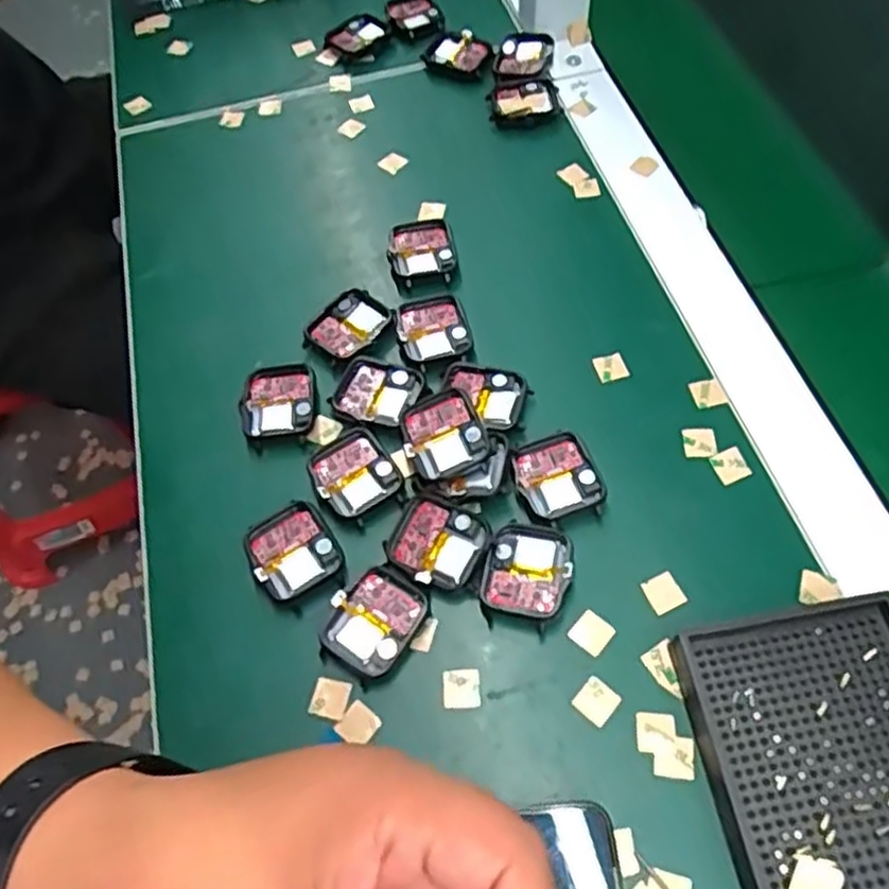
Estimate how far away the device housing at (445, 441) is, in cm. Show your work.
Edges: (424, 399), (463, 473)
True size ≈ 4.1 cm
Size in the image = √((463 - 424)² + (473 - 399)²) = 84 px
Focal length ≈ 780 px
Depth = focal length × true size / size in the image = 780 × 4.1 / 84 = 38.1 cm
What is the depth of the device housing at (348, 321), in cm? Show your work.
Edges: (321, 352), (375, 299)
True size ≈ 4.2 cm
Size in the image = √((375 - 321)² + (352 - 299)²) = 76 px
Depth = focal length × true size / size in the image = 780 × 4.2 / 76 = 43.1 cm
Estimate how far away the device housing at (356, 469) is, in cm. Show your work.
Edges: (320, 502), (388, 455)
True size ≈ 4.0 cm
Size in the image = √((388 - 320)² + (502 - 455)²) = 83 px
Depth = focal length × true size / size in the image = 780 × 4.0 / 83 = 37.6 cm
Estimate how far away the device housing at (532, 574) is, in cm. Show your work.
Edges: (536, 525), (536, 623)
True size ≈ 4.4 cm
Size in the image = 623 - 525 = 98 px
Depth = focal length × true size / size in the image = 780 × 4.4 / 98 = 35.0 cm
